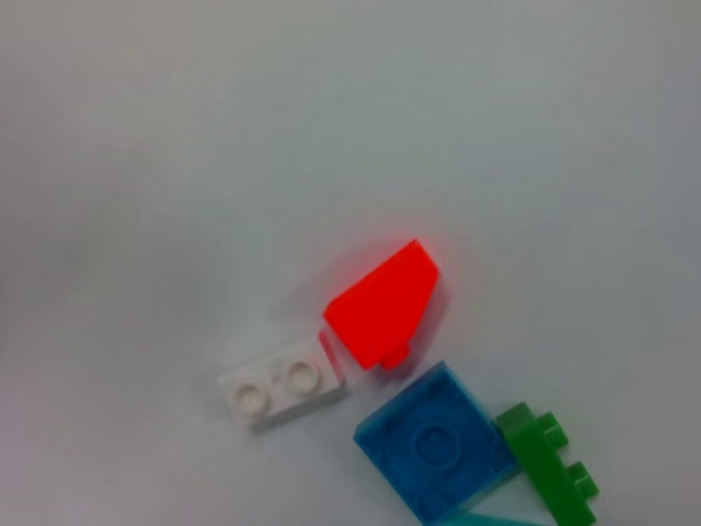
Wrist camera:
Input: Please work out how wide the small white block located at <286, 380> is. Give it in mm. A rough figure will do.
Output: 16 millimeters.
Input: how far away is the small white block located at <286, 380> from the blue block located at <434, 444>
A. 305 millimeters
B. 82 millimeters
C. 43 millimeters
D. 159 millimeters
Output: C.
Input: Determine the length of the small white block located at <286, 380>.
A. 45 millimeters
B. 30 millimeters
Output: B.
